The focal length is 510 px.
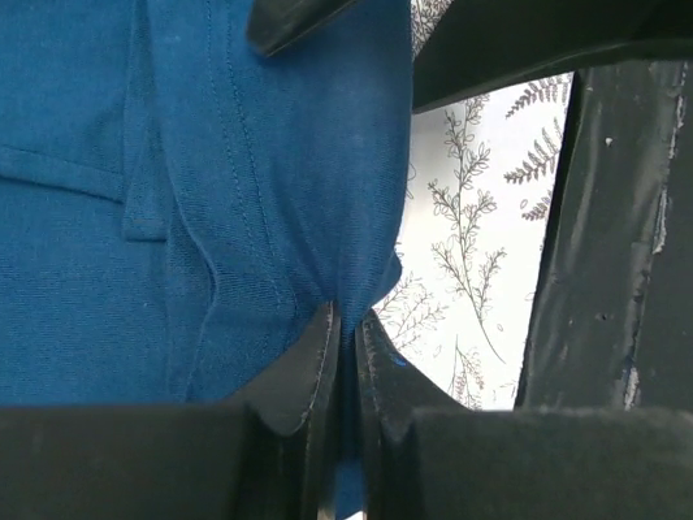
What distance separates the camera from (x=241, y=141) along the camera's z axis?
0.152 metres

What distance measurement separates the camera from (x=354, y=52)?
0.142 metres

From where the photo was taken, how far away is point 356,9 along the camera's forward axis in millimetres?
139

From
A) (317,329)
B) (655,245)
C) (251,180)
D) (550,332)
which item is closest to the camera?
(317,329)

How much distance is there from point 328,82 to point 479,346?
0.443 feet

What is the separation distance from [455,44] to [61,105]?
130 mm

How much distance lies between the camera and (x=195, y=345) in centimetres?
15.5

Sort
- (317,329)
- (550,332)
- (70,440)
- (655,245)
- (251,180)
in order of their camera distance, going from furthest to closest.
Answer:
(655,245) → (550,332) → (251,180) → (317,329) → (70,440)

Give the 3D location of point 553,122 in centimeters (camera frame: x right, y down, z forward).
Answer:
(9.9, -6.6, 24.1)

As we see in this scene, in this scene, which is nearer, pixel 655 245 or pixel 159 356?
pixel 159 356

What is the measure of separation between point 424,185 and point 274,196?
0.087 metres

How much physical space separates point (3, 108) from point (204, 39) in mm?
65

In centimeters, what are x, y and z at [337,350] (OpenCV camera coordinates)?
(-0.2, 2.0, 11.5)

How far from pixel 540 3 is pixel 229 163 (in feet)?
0.346

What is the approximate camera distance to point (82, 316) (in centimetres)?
15.9

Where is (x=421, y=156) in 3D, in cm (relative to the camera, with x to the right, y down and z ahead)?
(3.2, -4.4, 21.5)

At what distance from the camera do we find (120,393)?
0.162m

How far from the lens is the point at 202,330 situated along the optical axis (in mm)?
151

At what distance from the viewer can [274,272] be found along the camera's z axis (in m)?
0.146

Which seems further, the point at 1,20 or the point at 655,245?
the point at 655,245

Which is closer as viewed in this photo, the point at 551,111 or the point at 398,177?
the point at 398,177

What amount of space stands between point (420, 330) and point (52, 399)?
0.136 metres

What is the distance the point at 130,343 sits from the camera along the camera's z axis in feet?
0.526
